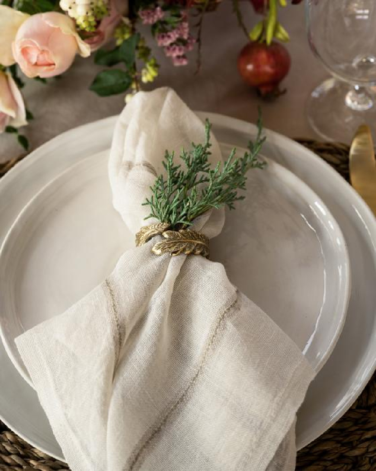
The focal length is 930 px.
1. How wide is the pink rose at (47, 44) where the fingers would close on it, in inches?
roughly 2.1 inches
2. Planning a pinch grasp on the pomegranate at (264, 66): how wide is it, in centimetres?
roughly 4.9 centimetres
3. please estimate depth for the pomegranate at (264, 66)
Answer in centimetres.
roughly 86.2 centimetres
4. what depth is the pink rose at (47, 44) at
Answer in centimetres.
roughly 74.2 centimetres
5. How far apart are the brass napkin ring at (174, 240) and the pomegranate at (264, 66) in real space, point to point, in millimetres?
roughly 257 millimetres
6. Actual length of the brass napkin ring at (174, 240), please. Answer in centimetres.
roughly 5.3 centimetres
